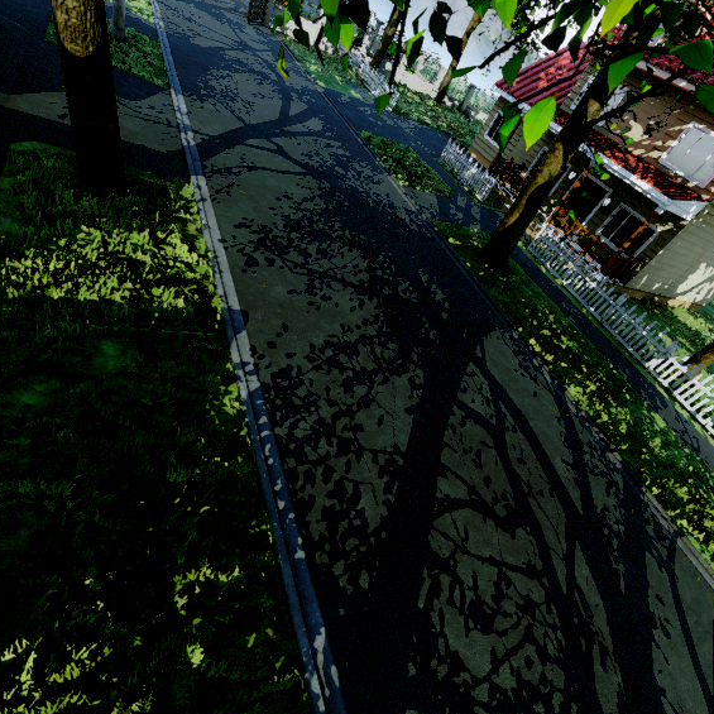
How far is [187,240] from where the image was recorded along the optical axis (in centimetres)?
712

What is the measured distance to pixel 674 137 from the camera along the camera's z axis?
14.1m

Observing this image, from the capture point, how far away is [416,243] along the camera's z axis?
11.3 metres

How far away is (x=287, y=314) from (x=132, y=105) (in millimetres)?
7281

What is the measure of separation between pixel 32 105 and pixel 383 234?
24.7 feet

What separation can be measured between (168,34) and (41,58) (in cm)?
813

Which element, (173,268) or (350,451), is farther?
(173,268)

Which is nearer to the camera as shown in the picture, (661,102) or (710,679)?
(710,679)

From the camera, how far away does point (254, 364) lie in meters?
5.76

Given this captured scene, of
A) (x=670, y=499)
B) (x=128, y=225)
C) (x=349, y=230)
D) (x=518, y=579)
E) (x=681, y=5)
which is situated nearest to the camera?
(x=681, y=5)

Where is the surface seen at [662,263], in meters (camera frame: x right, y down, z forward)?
(11.57, -3.53, 15.08)

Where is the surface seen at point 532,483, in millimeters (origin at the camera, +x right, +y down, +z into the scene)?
(2797, 2018, 6302)

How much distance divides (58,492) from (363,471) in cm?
314

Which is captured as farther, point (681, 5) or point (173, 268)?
point (173, 268)

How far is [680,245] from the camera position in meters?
14.6

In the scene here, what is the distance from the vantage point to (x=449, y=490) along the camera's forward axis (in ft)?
18.1

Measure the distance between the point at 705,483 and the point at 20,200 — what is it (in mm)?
13400

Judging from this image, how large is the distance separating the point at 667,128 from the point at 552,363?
11505 mm

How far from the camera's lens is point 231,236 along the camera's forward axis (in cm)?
780

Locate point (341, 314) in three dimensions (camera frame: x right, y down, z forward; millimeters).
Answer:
(-276, -779, 7453)

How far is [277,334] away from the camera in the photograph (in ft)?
20.9

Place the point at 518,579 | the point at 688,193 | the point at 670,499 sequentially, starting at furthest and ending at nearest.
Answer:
1. the point at 688,193
2. the point at 670,499
3. the point at 518,579

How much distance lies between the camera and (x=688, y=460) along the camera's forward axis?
8.75 metres
